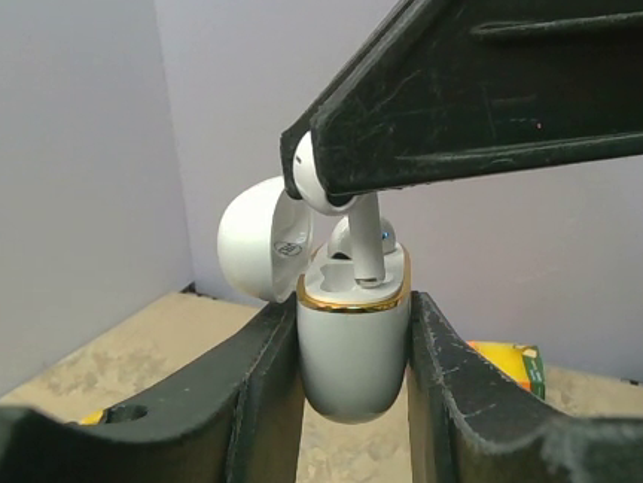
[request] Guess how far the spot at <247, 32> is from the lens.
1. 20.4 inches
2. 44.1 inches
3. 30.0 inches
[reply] 3.
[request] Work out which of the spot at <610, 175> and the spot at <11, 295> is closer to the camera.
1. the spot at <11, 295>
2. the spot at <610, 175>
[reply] 2.
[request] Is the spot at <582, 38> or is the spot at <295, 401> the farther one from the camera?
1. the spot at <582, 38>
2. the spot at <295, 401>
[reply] 2.
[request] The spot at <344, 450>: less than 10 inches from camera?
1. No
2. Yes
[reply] 1.
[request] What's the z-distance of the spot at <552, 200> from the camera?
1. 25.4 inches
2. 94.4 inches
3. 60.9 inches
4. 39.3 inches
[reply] 1.
